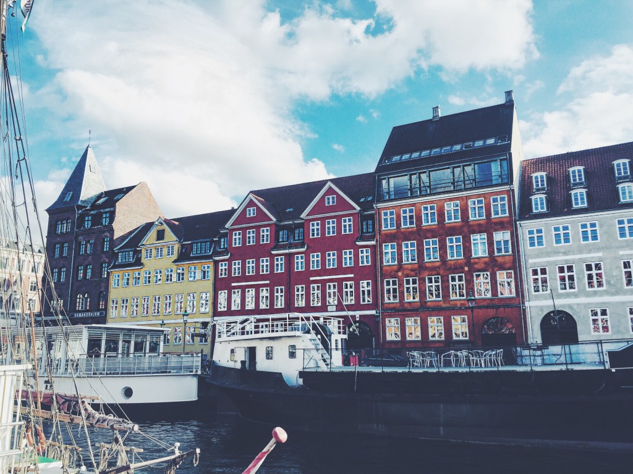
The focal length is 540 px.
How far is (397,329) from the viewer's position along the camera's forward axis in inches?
1596

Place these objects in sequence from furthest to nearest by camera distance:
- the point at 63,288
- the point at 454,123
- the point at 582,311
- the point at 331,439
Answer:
the point at 63,288 → the point at 454,123 → the point at 582,311 → the point at 331,439

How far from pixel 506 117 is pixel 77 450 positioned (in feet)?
123

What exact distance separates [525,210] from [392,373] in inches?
720

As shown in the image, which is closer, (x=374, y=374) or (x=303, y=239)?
(x=374, y=374)

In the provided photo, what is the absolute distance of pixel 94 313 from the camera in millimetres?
57094

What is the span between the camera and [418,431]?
26469mm

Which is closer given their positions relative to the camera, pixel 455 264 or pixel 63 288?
pixel 455 264

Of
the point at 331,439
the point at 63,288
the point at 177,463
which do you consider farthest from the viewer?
the point at 63,288

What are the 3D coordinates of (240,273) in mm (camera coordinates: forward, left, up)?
(49281, 6924, -3280)

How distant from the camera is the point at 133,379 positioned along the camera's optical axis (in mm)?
37281

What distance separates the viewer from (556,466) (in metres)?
21.2

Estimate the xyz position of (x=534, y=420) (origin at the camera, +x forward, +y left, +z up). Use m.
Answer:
(24.55, -9.84, -8.31)

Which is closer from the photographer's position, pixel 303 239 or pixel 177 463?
pixel 177 463

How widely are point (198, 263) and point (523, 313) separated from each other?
98.1 ft

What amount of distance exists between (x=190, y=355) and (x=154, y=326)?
14.1 meters

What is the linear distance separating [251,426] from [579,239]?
80.0 ft

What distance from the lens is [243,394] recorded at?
31.8 meters

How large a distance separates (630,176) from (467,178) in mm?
10575

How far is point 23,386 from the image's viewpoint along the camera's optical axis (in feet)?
107

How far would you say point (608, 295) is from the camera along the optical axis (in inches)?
1362

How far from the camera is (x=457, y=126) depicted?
146ft

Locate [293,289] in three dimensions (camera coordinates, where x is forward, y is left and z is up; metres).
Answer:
(46.12, 1.97, -4.49)
